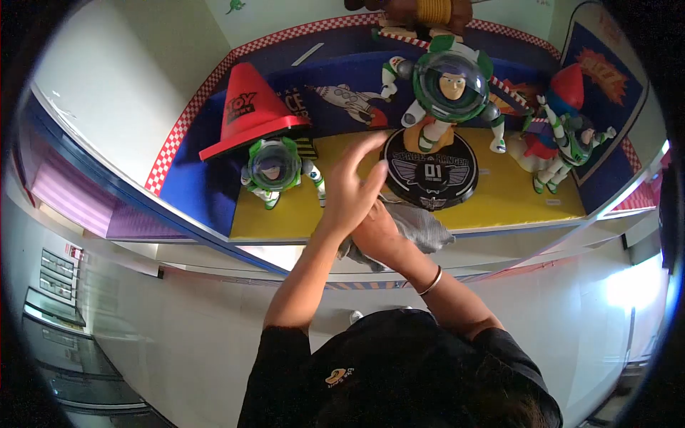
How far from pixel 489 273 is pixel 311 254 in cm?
104.7

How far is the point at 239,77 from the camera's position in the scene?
0.265 metres

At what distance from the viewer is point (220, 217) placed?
0.436 metres

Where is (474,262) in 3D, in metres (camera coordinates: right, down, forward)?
(0.549, 0.185, 0.787)

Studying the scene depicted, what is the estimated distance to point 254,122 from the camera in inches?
10.04

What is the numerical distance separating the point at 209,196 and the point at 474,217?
529 millimetres

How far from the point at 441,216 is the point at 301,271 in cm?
25.6

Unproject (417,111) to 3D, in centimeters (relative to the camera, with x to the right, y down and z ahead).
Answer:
(10.8, -15.1, 27.5)

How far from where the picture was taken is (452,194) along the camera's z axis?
36.8 cm

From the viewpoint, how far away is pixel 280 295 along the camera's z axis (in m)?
0.329

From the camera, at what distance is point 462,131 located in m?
0.407

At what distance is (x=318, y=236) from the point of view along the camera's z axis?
0.290m

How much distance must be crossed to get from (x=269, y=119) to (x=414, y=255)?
11.27 inches

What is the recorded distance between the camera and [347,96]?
39.0 centimetres

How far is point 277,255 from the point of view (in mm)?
660

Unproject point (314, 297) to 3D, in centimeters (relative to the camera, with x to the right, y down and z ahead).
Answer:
(-4.2, 12.2, 32.4)
